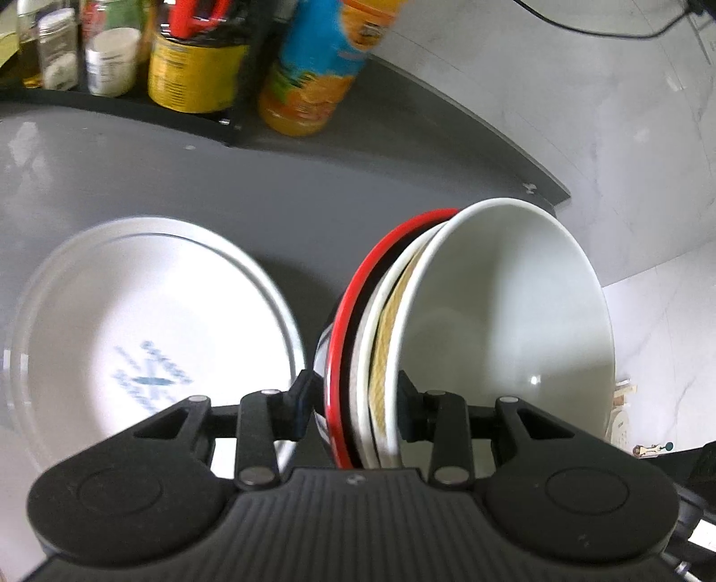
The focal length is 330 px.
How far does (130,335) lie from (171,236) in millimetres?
70

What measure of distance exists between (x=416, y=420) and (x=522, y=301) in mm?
112

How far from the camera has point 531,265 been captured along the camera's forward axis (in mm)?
156

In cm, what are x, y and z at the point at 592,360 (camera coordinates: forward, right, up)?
(14.4, 12.8, -3.3)

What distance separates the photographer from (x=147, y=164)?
23.7cm

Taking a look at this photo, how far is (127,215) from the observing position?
0.719ft

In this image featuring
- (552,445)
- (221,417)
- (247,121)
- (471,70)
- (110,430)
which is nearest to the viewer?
(552,445)

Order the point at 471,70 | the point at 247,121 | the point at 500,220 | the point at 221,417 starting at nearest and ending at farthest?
the point at 221,417, the point at 500,220, the point at 247,121, the point at 471,70

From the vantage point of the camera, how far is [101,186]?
8.31 inches

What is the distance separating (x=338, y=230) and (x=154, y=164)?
0.614 feet

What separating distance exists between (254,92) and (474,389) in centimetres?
33.7

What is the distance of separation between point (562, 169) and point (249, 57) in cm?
56.7

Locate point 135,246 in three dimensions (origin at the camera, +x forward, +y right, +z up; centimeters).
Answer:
(17.8, -14.2, 3.4)

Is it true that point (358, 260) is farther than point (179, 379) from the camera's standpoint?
Yes

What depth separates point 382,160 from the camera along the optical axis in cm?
36.7

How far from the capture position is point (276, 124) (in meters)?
0.298

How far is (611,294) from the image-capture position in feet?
2.853

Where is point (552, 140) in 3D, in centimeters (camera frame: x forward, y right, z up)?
(44.8, 33.5, 27.1)

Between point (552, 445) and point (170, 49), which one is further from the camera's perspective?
point (170, 49)

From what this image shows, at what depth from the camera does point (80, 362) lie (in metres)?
0.157

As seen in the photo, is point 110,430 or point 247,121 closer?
point 110,430

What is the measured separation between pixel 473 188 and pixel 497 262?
0.331 m

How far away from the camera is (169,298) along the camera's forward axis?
0.199 meters
